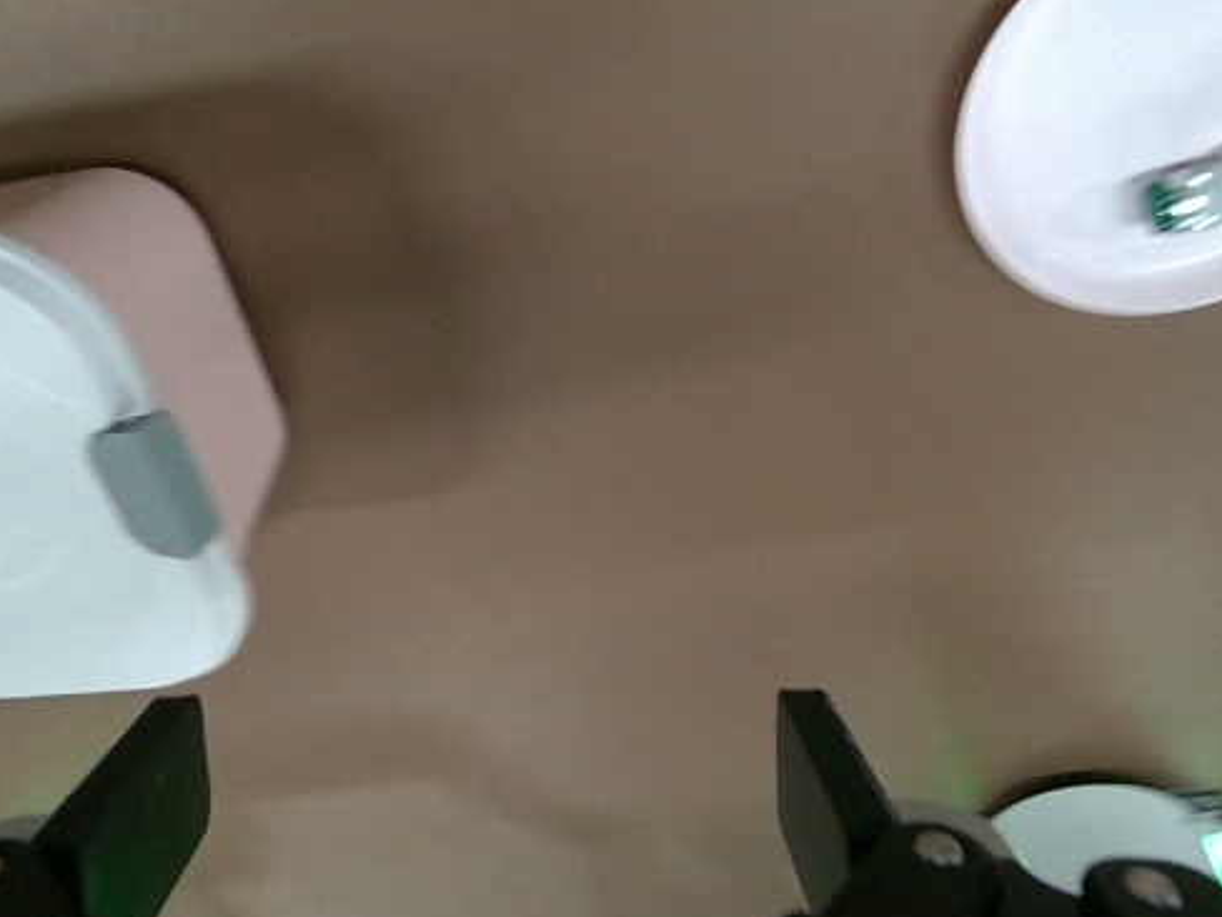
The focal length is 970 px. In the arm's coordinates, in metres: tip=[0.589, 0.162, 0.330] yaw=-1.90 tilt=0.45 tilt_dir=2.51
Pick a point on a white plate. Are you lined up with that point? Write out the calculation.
White plate: pixel (1193, 26)
Where the gripper would land: (627, 115)
Gap right in the image ≈ 0.234 m
Gap up in the image ≈ 0.046 m
Image right, in the arm's axes = (cos(yaw), sin(yaw)) = (cos(-1.90), sin(-1.90)) = (-0.323, -0.946)
Image up, in the arm's axes = (-sin(yaw), cos(yaw)) = (0.946, -0.323)
Move = gap right × image right + gap up × image up = 0.234 × (-0.323, -0.946) + 0.046 × (0.946, -0.323) = (-0.032, -0.236) m
New position = tip + move = (0.589, 0.162) + (-0.032, -0.236) = (0.557, -0.074) m
Distance to move = √((-0.032)² + (-0.236)²) = 0.238 m
Lined up (within 0.02 m)? 0.238 ≥ 0.02, so no
